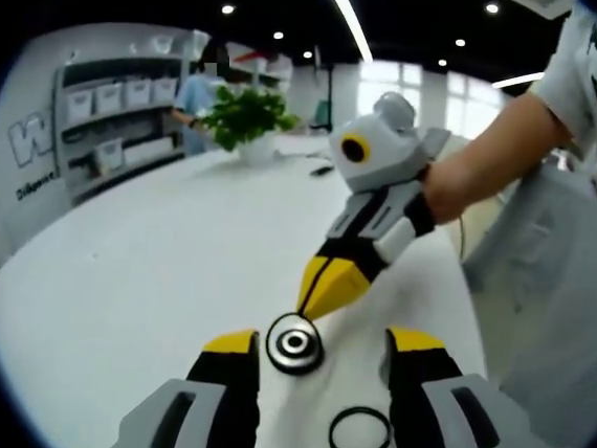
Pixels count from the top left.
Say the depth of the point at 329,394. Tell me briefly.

Maybe 13.1 cm.

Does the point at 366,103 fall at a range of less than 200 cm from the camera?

nope

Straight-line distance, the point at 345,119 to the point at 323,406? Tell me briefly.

It's about 473.1 cm.

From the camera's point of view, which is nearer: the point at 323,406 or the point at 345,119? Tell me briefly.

The point at 323,406 is nearer.

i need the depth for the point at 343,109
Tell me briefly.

About 410.6 cm from the camera.

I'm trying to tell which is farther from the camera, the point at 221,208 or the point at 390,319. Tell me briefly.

The point at 221,208 is further away.

